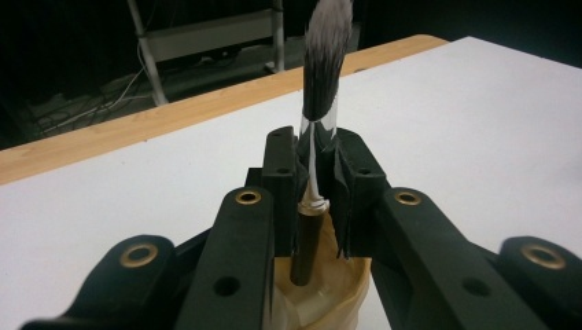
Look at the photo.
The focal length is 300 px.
Roughly how far is pixel column 445, row 79 from pixel column 461, row 274 in the actual scene?
Answer: Pixel column 445, row 79 and pixel column 461, row 274 are 45.5 centimetres apart.
Judge whether pixel column 30, row 17 lies more than 200 centimetres away from the camera. (Y/N)
Answer: N
How far does the camera sit from pixel column 98, row 50?
Answer: The distance between the lens and pixel column 98, row 50 is 147.6 centimetres.
